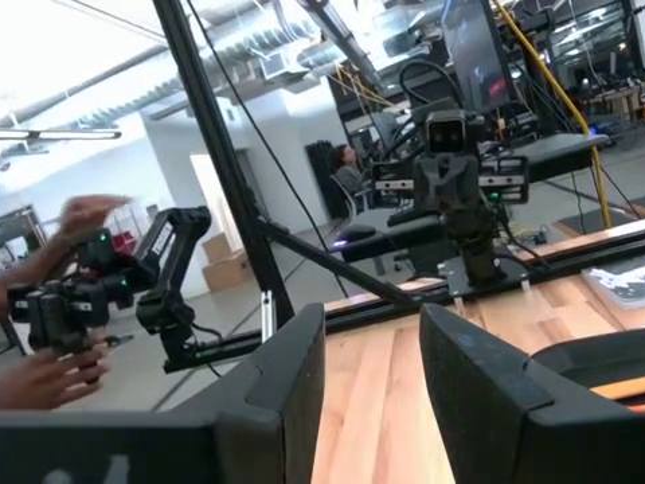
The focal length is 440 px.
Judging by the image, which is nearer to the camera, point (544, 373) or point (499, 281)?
point (544, 373)

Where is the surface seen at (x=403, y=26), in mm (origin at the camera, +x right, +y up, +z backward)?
(962, 2544, -5099)

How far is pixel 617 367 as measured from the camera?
41.7cm

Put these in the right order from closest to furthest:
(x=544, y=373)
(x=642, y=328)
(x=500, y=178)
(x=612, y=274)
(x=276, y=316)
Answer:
(x=544, y=373)
(x=642, y=328)
(x=500, y=178)
(x=612, y=274)
(x=276, y=316)

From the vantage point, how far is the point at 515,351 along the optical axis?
7.5 centimetres

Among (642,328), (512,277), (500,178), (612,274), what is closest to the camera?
(642,328)

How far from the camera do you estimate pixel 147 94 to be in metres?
4.950

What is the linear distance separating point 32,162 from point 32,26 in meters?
1.560

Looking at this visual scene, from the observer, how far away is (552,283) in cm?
65.9

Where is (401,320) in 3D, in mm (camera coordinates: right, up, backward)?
(132, -132, -725)

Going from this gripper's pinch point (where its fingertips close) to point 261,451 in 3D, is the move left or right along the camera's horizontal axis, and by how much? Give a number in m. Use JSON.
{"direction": "left", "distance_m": 0.021}

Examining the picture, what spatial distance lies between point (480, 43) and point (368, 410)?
982 millimetres

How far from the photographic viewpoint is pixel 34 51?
13.879 ft

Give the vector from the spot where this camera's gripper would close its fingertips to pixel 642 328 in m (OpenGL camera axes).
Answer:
(0.313, -0.069, -0.320)

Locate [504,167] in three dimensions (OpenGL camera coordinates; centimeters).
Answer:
(21.4, 8.8, -50.3)

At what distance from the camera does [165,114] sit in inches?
208.00

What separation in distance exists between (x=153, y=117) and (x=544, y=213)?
14.444 feet

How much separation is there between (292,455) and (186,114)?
18.884 feet

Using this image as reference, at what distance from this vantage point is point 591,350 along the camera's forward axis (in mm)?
438

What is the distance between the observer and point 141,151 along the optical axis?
203.40 inches

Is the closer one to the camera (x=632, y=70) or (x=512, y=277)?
(x=512, y=277)

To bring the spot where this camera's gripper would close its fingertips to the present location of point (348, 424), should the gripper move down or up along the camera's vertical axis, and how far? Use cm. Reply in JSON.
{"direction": "down", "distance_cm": 18.5}

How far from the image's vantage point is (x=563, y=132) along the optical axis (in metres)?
1.340

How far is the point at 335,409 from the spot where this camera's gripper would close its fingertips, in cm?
45.4

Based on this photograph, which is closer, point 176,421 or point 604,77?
point 176,421

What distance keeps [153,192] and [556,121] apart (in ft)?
15.496

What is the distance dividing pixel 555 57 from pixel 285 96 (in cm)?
307.1
